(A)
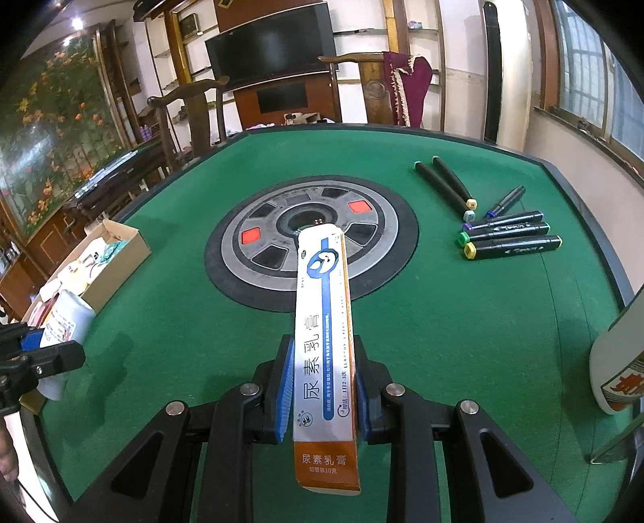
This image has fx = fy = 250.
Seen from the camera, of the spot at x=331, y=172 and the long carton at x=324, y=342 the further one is the spot at x=331, y=172.
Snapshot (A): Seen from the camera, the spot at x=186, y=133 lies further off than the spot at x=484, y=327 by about 223.4 cm.
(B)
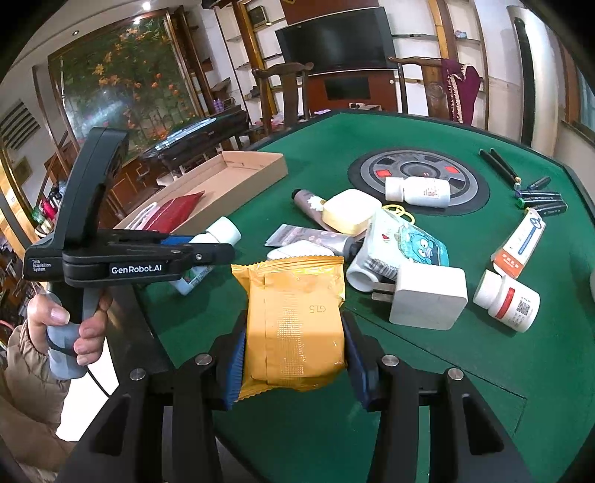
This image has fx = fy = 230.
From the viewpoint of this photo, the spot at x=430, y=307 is 12.7 cm away.
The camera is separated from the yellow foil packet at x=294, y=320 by 10.2 cm.
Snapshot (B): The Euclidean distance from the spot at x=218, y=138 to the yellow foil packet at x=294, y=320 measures 193.1 cm.
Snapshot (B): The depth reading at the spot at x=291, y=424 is 12.2 cm.
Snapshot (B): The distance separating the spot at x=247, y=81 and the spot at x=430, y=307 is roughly 344.3 cm.
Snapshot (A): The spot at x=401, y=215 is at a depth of 25.1 cm.
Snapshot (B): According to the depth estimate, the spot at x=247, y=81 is 242.6 cm from the camera.
